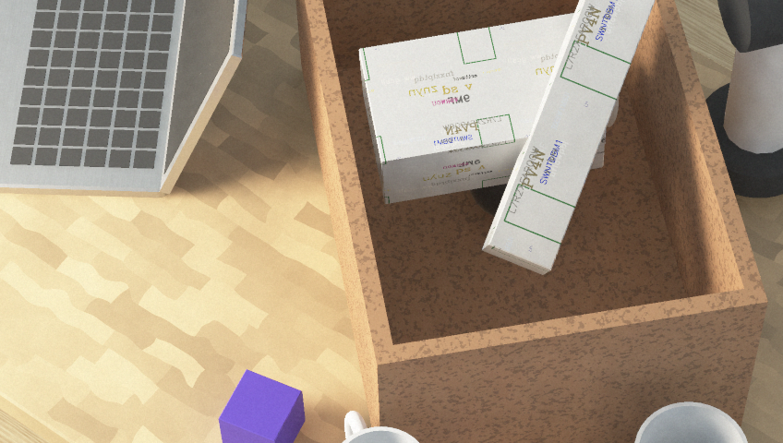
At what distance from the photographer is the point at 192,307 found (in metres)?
1.746

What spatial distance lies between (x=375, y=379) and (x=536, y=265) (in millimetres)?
139

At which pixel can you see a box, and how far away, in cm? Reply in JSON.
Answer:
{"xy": [458, 105], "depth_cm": 163.2}

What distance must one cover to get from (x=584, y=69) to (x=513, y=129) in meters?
0.064

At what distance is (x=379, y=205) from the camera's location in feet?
5.871

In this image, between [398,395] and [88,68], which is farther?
[88,68]

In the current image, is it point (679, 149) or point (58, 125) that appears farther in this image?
point (58, 125)

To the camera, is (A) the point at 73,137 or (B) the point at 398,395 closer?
(B) the point at 398,395

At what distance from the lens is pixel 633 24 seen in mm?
1620

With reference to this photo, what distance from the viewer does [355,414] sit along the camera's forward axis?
158.3 cm

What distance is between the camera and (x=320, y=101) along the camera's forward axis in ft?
5.516

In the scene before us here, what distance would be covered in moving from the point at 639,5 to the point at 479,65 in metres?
0.119

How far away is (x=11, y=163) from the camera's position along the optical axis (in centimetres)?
180.5

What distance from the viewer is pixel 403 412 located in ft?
5.176

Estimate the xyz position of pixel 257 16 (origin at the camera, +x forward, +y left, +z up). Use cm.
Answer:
(189.7, 10.8, 16.6)

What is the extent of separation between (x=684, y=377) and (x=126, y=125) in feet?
1.624

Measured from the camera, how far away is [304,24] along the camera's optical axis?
174.0 centimetres

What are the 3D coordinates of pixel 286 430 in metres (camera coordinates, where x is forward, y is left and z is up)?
(1.652, 0.074, -0.147)
